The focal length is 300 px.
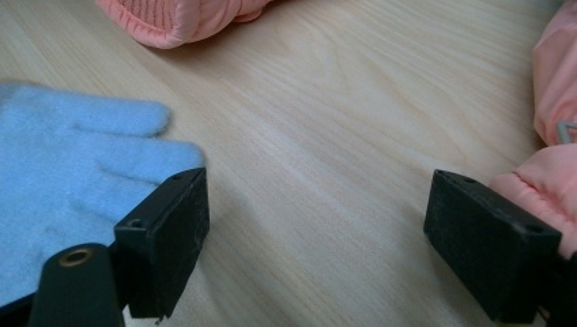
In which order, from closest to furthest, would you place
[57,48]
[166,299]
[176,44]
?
[166,299], [176,44], [57,48]

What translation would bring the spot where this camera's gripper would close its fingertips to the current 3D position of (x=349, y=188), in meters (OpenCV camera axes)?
(0.014, 0.003, -0.002)

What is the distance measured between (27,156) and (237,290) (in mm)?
102

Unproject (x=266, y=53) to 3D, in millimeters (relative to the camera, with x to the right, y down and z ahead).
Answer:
(-11, -54, 147)

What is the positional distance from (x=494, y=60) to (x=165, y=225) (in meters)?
0.165

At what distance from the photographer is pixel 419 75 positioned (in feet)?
0.458

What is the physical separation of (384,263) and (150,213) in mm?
73

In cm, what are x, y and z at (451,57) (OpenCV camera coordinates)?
(8.1, -5.2, 14.6)

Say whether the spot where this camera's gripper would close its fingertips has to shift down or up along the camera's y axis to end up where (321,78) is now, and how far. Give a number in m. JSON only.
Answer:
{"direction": "up", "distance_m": 0.046}

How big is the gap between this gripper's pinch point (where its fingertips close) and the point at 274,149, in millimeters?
20

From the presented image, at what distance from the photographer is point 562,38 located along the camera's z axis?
0.109m

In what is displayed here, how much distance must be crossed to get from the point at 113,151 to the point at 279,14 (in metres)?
0.111

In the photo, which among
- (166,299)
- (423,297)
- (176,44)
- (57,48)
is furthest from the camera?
(57,48)

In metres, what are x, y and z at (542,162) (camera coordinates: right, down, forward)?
(0.071, 0.000, 0.082)

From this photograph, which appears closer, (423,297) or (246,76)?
(423,297)

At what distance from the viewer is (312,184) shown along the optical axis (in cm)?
11.2

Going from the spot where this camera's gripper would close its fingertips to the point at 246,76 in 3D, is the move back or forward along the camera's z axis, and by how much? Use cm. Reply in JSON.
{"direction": "forward", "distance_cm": 2.7}

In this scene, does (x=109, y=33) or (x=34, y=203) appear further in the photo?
(x=109, y=33)

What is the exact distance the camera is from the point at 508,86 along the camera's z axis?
0.447ft

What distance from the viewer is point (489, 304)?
6.7 centimetres

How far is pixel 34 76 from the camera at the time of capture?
5.51 inches

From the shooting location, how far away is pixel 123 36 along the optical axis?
0.506ft

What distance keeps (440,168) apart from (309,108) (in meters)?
0.058

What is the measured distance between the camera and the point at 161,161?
0.116 m

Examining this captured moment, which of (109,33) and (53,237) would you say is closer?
(53,237)

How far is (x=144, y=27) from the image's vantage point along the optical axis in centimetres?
13.8

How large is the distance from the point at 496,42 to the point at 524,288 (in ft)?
0.455
